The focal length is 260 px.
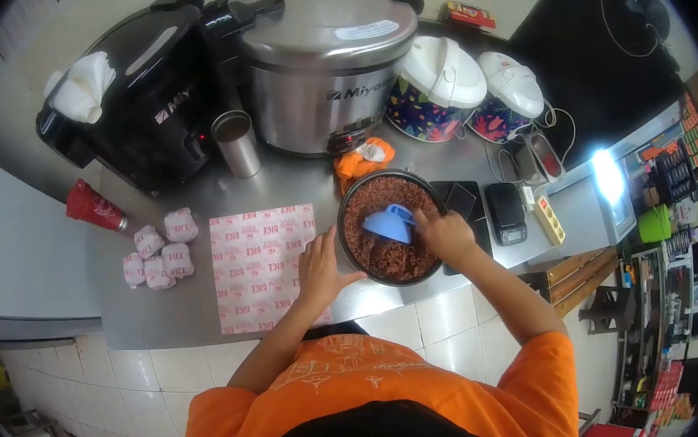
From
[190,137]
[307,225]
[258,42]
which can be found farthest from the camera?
[307,225]

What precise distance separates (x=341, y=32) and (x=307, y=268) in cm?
38.2

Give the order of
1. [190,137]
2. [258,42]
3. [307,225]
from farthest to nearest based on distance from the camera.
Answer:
[307,225] > [190,137] > [258,42]

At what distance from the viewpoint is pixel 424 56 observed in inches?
20.26

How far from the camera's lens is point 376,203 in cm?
56.5

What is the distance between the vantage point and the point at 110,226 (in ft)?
1.438

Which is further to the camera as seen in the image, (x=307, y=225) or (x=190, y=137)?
(x=307, y=225)

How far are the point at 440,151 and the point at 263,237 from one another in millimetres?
557

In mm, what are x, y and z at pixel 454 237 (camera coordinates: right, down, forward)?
(174, 29, 405)

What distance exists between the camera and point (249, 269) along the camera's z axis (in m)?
0.544

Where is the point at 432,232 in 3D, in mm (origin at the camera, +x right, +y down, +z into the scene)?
(139, 22, 419)

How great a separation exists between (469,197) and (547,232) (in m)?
0.355

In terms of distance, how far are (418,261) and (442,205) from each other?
0.139 meters

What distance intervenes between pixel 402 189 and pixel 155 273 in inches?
22.97

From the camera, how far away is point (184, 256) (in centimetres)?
48.8

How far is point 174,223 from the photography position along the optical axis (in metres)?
0.492

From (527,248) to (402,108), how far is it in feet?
1.830

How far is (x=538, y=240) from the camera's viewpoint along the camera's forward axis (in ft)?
2.235

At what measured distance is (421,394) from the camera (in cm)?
20.6

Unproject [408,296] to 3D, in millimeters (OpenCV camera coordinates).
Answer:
(143, 185, 594)

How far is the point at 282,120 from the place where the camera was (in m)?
0.543
